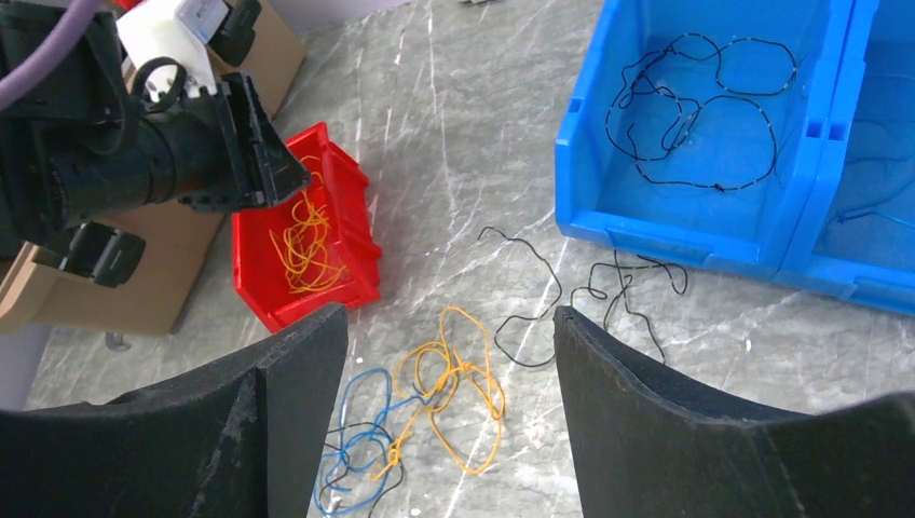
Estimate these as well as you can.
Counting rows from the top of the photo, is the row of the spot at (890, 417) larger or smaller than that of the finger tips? larger
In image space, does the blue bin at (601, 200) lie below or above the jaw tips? above
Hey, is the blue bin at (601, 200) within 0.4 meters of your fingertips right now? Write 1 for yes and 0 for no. 1
